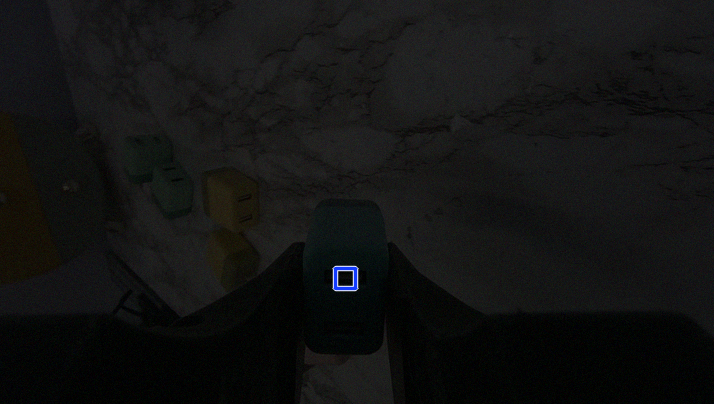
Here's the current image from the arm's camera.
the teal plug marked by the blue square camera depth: 11.2 cm
